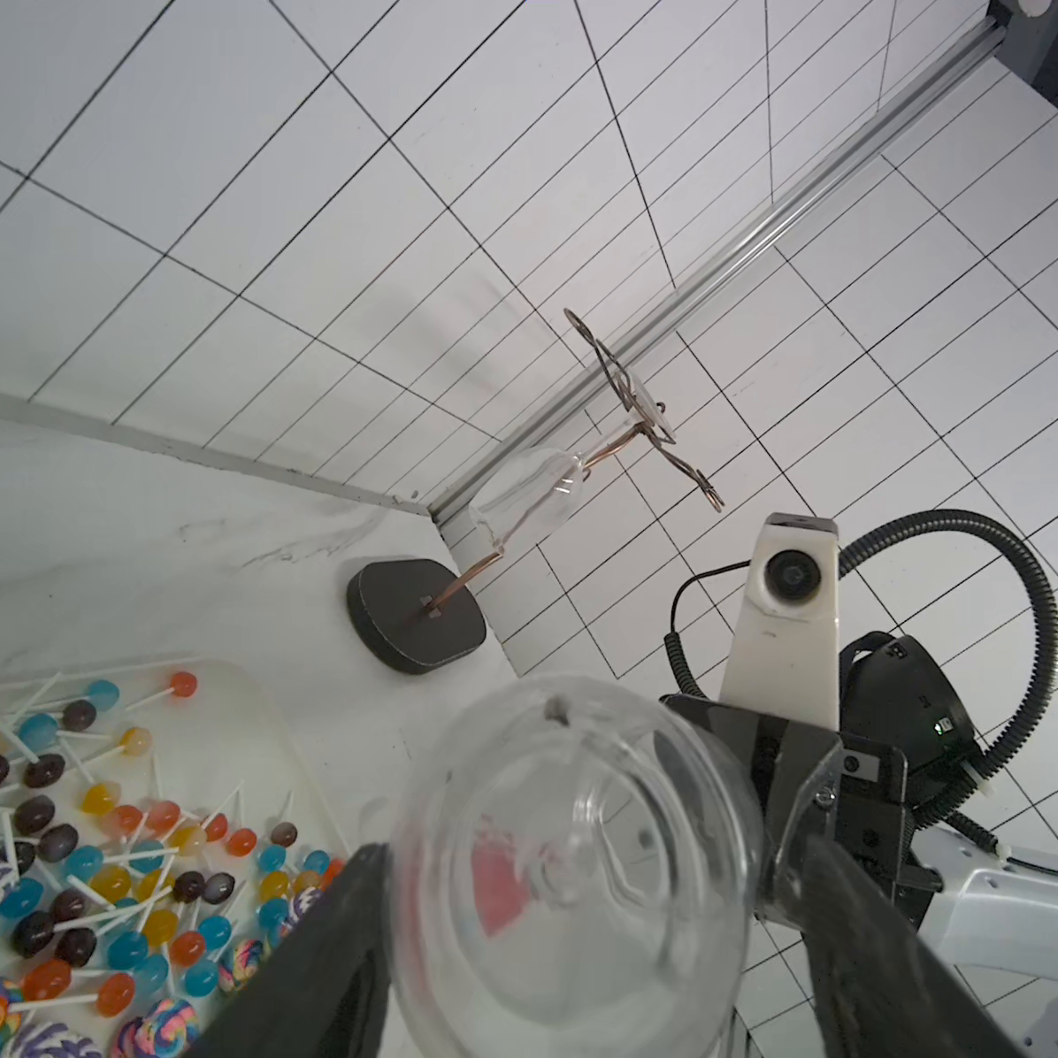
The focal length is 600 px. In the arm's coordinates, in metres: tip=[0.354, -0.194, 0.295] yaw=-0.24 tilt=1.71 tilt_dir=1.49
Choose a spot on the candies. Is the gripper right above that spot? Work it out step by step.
Candies: at (68, 905)
Going straight down, the gripper lands: below the picture
Error right in the picture ≈ -0.040 m
Error up in the picture ≈ 0.131 m
Picture right, in the arm's axes = (cos(yaw), sin(yaw)) = (cos(-0.24), sin(-0.24)) = (0.971, -0.238)
Picture up, in the arm's axes = (-sin(yaw), cos(yaw)) = (0.238, 0.971)
Move = error right · picture right + error up · picture up = -0.040 · (0.971, -0.238) + 0.131 · (0.238, 0.971) = (-0.008, 0.137) m
Target = tip + move = (0.354, -0.194) + (-0.008, 0.137) = (0.346, -0.057) m
Length of the move = √((-0.008)² + 0.137²) = 0.137 m
Lined up (within 0.02 m)? 0.137 ≥ 0.02, so no
